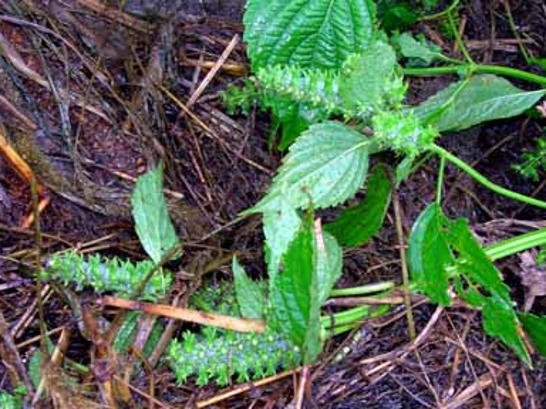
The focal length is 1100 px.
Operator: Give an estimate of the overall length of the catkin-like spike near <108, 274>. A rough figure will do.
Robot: 5 centimetres.
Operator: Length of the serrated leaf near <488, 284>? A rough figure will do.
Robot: 6 centimetres.
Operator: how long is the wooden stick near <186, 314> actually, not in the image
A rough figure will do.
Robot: 7 centimetres.
